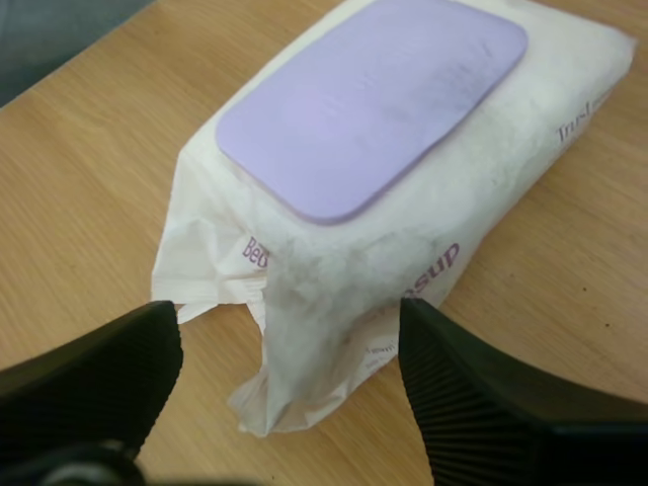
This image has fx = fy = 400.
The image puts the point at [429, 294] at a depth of 134 millimeters.
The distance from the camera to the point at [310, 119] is 136 millimeters.
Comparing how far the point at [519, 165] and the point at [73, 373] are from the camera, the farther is the point at [519, 165].
